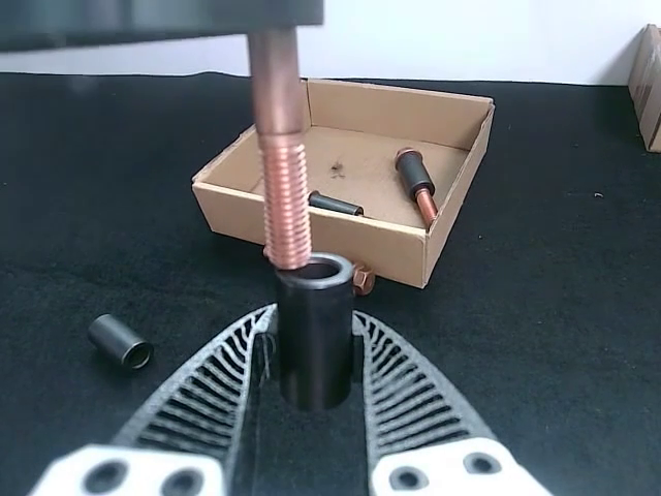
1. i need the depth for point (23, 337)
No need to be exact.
29 centimetres
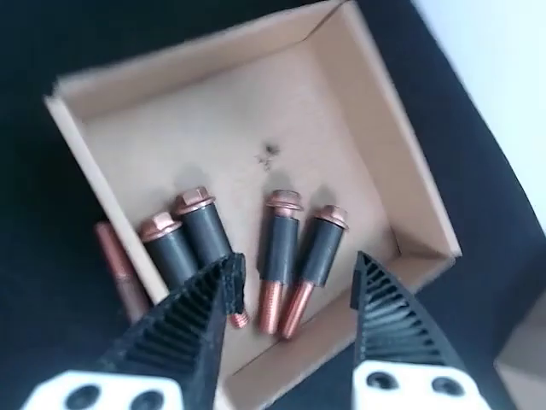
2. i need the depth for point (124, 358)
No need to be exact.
8 centimetres
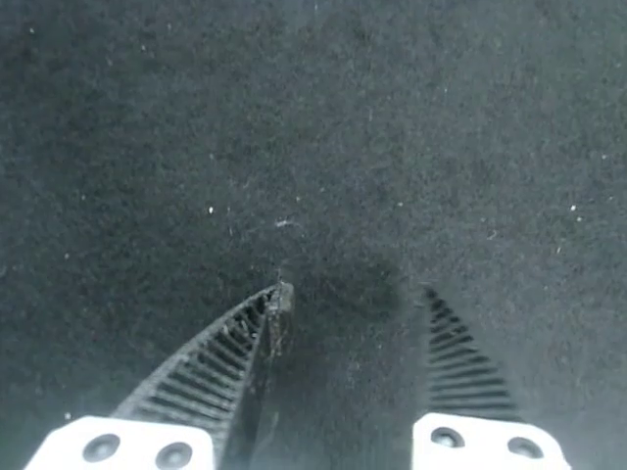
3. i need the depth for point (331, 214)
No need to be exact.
15 centimetres
